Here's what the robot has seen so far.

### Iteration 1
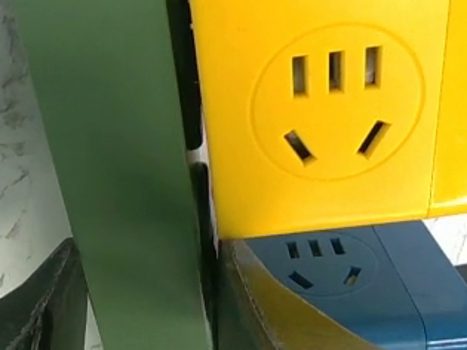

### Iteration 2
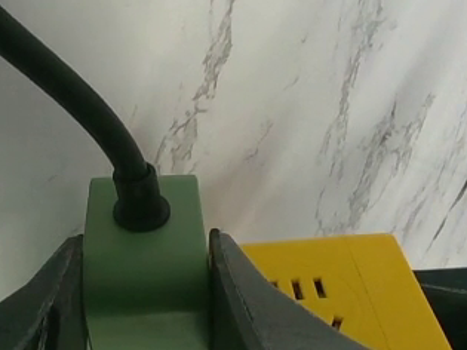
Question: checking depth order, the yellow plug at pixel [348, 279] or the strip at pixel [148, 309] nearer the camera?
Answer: strip

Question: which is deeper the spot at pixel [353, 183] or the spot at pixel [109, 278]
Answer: spot at pixel [353, 183]

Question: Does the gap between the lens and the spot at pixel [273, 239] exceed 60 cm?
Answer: no

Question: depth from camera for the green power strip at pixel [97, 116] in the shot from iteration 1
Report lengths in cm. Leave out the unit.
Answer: 11.1

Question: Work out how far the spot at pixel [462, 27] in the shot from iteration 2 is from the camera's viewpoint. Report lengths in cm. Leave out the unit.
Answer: 34.3

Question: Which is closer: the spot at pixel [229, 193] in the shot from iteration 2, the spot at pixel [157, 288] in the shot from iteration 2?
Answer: spot at pixel [157, 288] in the shot from iteration 2

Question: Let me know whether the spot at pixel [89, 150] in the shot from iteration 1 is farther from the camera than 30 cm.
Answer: no

